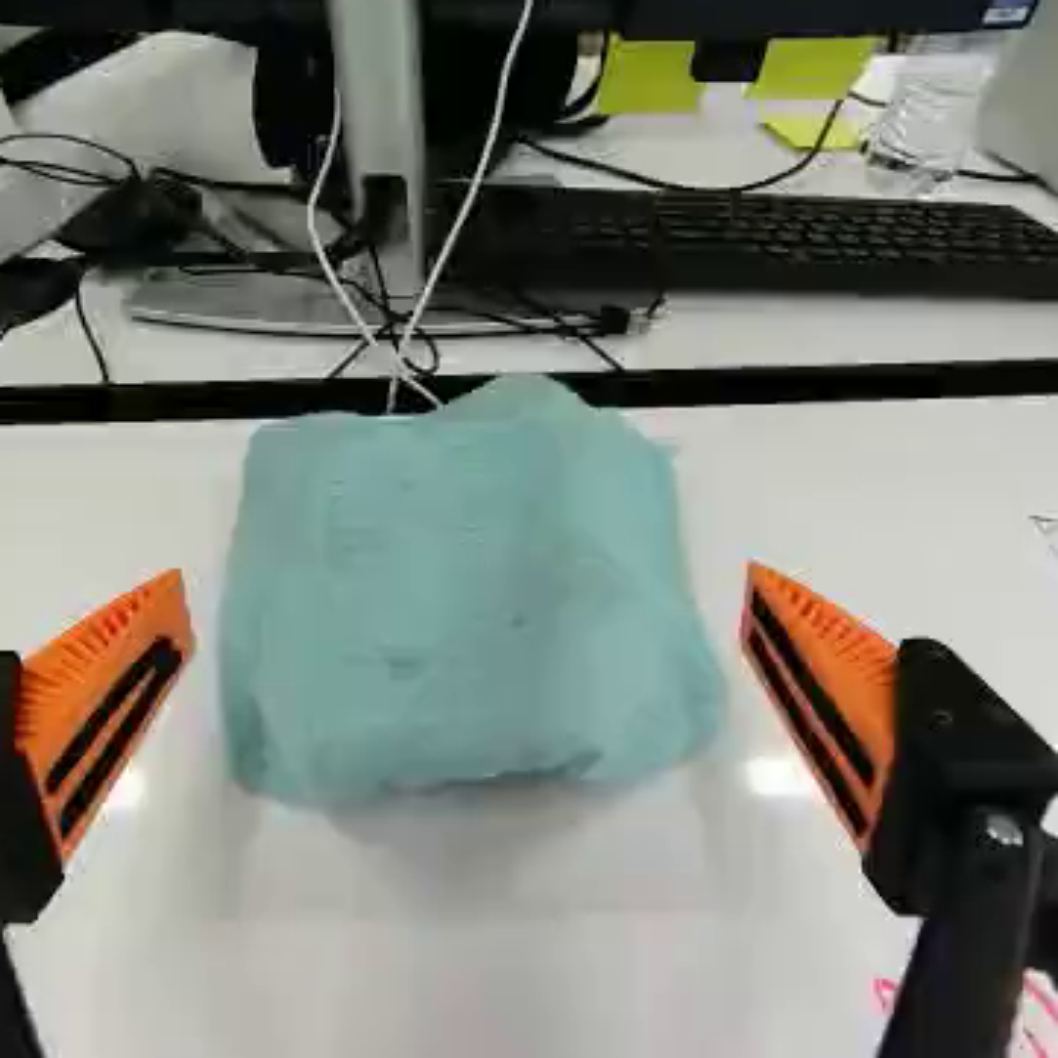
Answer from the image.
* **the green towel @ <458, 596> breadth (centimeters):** 17.7
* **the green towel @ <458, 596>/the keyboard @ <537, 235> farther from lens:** keyboard
